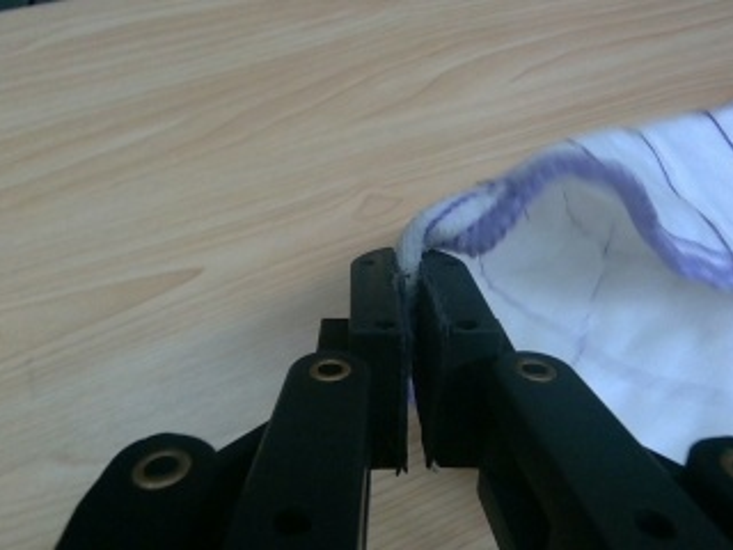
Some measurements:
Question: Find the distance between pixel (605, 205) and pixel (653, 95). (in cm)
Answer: I get 9.2 centimetres.

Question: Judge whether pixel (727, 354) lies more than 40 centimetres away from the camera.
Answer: No

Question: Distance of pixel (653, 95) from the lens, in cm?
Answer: Maybe 24.4 centimetres.

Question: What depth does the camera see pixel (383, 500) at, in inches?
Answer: Looks like 5.8 inches.

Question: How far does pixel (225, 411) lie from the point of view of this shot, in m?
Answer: Close to 0.159 metres.

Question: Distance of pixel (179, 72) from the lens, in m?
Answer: Estimated at 0.237 metres.

